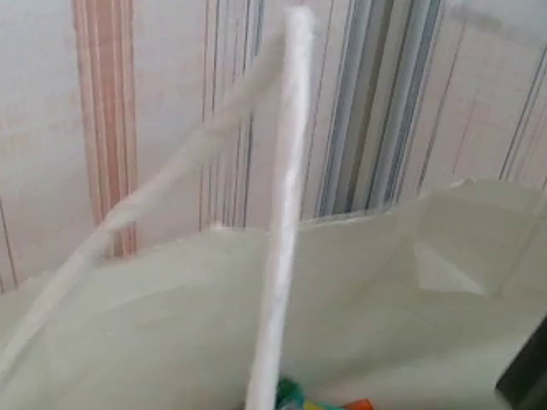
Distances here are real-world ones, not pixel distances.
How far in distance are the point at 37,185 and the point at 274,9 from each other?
22.8 centimetres

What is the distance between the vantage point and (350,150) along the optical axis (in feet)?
2.179

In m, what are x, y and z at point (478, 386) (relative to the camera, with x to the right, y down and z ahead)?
(0.082, 0.073, 0.256)

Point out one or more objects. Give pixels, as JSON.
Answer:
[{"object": "taut white string handle", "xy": [280, 264]}]

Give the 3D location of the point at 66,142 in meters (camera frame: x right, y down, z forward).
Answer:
(-0.132, -0.039, 0.407)

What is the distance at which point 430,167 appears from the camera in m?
0.640

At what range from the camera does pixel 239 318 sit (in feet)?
0.774

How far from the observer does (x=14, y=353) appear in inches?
6.39

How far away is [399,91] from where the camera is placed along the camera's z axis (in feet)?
2.057

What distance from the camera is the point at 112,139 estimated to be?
43.6 cm

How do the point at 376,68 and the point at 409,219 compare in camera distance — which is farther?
the point at 376,68

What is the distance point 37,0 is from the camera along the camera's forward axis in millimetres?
357

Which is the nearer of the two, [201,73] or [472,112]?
[201,73]

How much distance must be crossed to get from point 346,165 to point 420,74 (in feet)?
0.376

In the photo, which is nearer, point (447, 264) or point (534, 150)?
point (447, 264)

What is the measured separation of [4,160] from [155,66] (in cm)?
12.2

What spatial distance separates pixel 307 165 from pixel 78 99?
283 mm

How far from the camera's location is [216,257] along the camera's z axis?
21.1 cm
